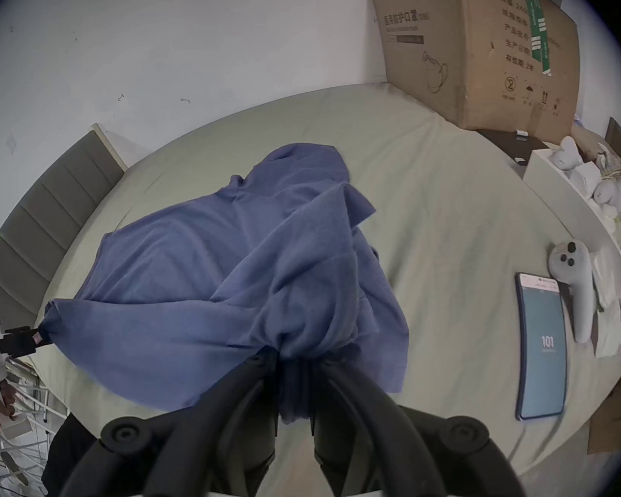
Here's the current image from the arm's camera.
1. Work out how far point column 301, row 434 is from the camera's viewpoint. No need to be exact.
Approx. 137 millimetres
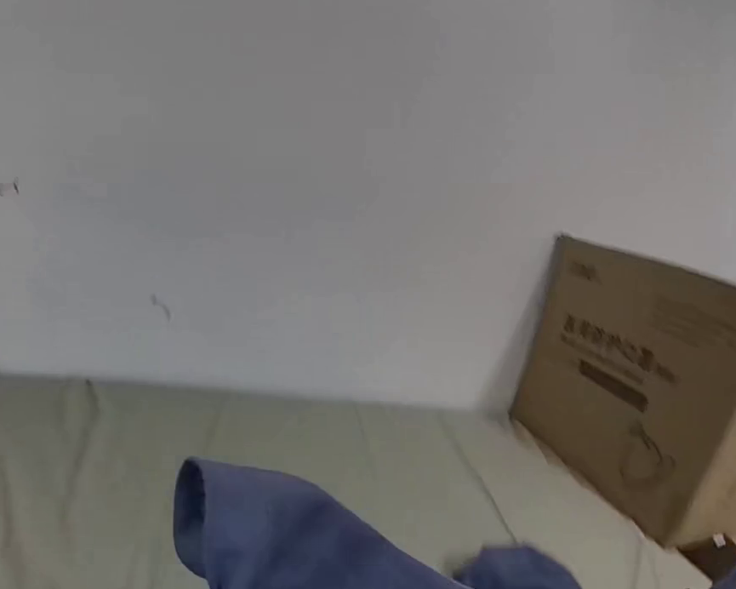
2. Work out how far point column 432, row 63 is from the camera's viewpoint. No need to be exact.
Approx. 1030 millimetres
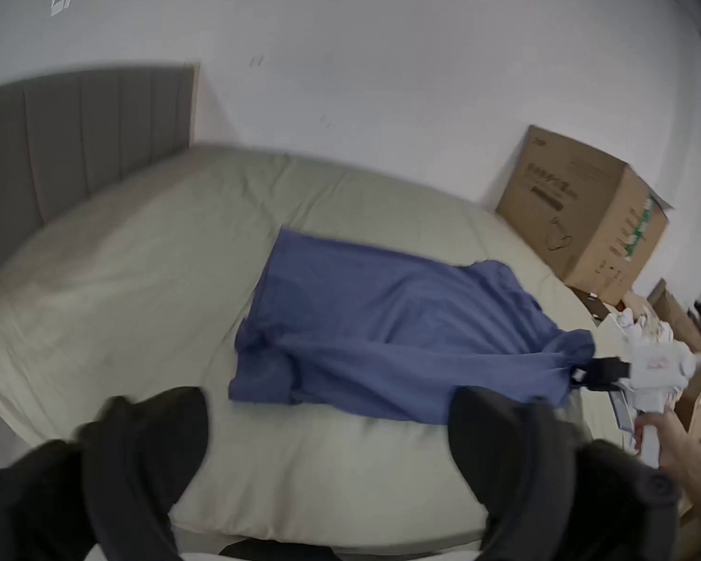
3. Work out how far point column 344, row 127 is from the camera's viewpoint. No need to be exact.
Approx. 1001 millimetres
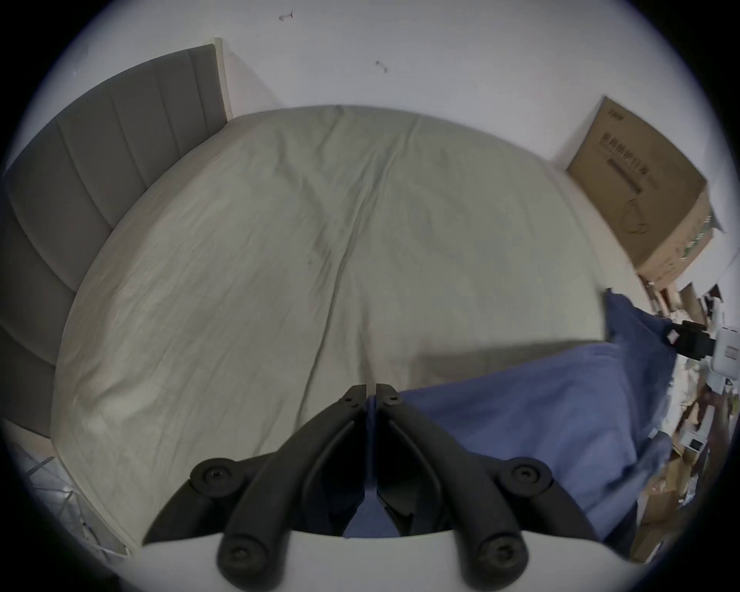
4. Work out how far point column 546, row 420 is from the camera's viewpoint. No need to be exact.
Approx. 160 millimetres
